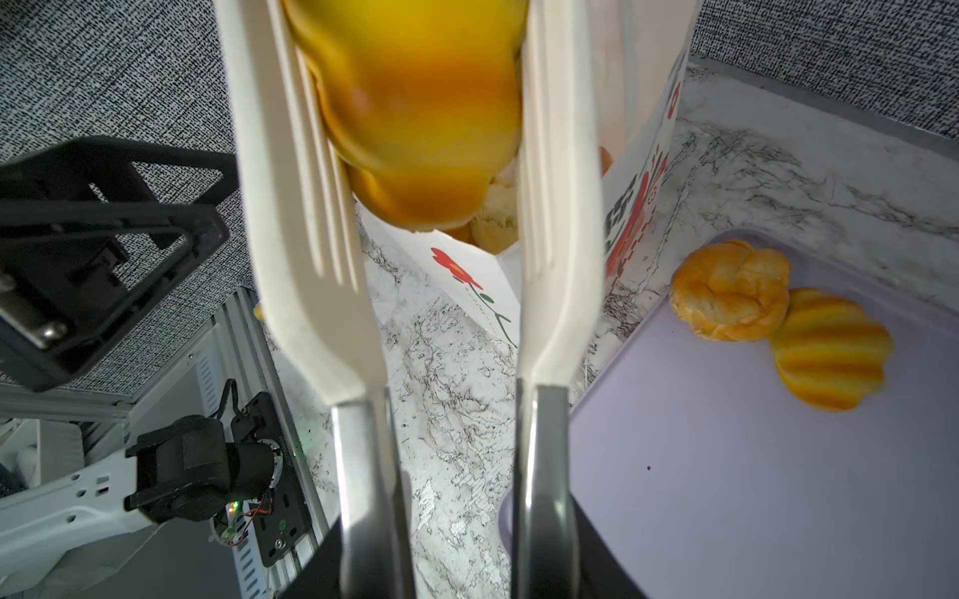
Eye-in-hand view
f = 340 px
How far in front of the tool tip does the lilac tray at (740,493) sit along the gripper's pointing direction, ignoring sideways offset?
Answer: Approximately 116 millimeters
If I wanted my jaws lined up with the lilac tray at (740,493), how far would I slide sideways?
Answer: Right 223 millimeters
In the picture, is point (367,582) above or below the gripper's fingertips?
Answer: Below
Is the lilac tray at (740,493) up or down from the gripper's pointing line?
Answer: Down
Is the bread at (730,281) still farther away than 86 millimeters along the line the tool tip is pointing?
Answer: Yes
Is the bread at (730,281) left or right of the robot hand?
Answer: Right
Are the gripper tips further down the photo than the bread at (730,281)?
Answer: Yes
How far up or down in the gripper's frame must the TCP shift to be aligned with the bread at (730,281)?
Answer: Down 34 millimeters
